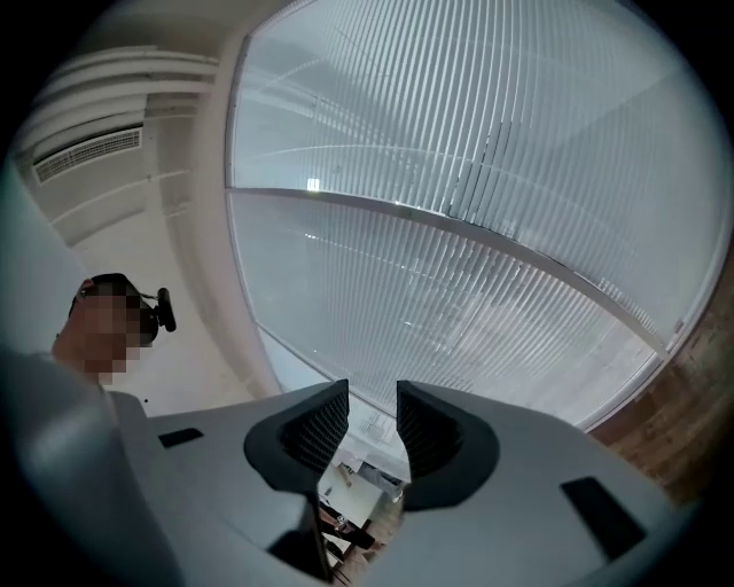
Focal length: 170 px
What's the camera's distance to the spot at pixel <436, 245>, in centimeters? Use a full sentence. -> The spot at pixel <436, 245> appears at a camera distance of 43.1 cm.
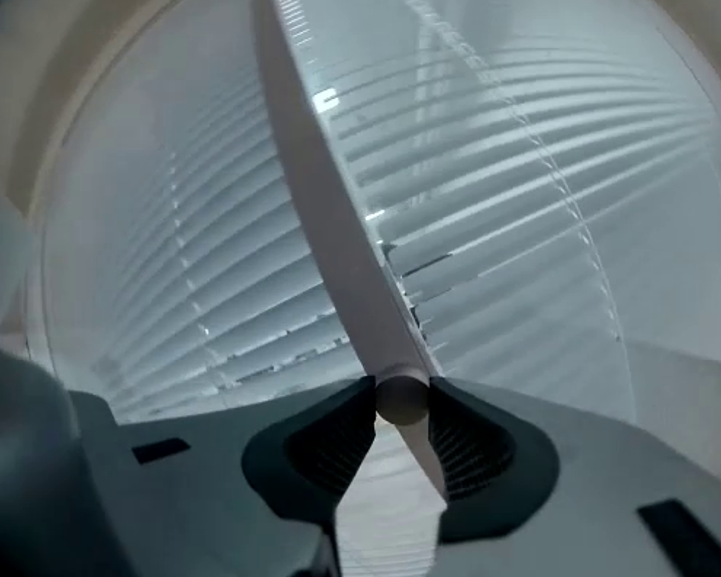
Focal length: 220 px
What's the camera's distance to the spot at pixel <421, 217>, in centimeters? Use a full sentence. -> The spot at pixel <421, 217> appears at a camera distance of 12.4 cm.
